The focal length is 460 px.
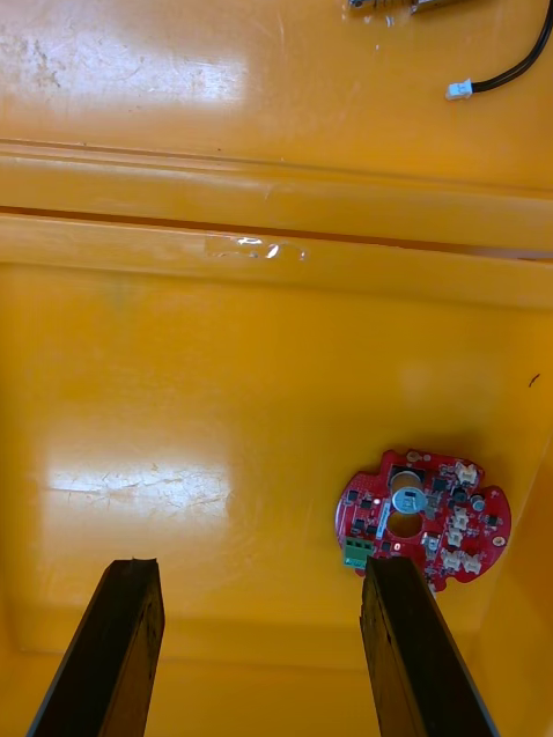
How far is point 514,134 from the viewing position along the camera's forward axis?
18.6cm

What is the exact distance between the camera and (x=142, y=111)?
180mm

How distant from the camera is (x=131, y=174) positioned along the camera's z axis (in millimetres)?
130

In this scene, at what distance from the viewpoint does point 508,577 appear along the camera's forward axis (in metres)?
0.270

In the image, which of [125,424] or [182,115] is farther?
[125,424]

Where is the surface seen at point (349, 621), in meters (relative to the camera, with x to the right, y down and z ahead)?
(0.047, 0.162, 0.293)

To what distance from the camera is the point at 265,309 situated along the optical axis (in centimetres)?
21.2

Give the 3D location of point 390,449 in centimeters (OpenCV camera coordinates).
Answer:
(6.0, 4.3, 24.2)

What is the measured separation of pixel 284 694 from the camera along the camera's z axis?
302 mm

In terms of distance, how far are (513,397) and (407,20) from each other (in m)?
0.174

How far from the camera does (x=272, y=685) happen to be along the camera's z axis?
305 mm

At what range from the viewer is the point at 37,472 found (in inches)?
9.72

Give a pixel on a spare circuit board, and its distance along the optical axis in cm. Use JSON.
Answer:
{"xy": [424, 520], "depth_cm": 24.8}

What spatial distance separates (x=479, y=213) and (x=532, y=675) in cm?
25.2

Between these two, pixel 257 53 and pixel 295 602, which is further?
pixel 295 602

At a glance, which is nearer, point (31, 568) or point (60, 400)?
point (60, 400)

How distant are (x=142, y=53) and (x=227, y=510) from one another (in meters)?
0.222

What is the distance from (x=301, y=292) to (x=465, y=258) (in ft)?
0.272
